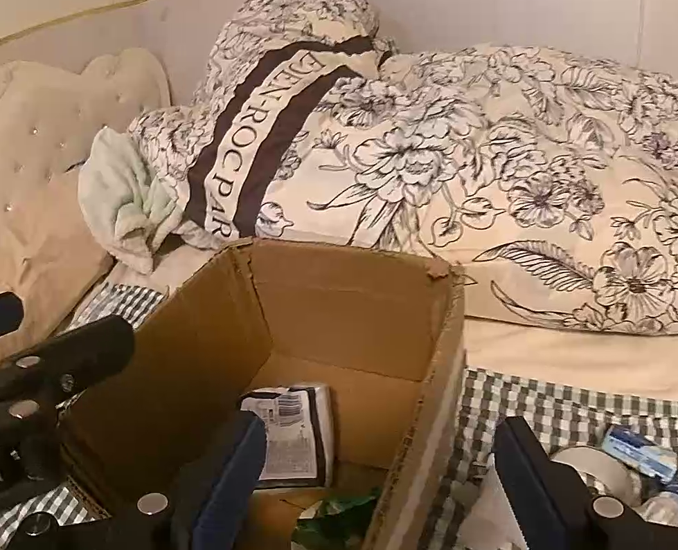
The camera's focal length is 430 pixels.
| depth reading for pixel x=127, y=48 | 139 centimetres |
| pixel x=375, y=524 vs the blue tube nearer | Pixel x=375, y=524 |
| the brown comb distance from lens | No brown comb in this image |
